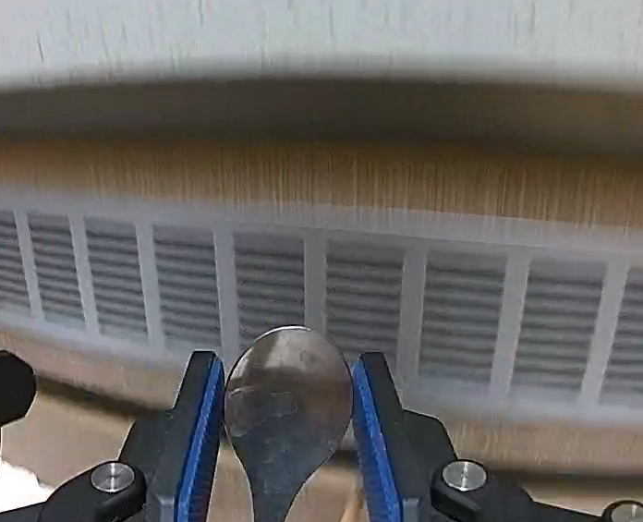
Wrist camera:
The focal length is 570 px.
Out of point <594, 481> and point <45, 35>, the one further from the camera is point <594, 481>.
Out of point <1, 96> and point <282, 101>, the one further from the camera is point <1, 96>.
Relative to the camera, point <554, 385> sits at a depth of 21 cm.
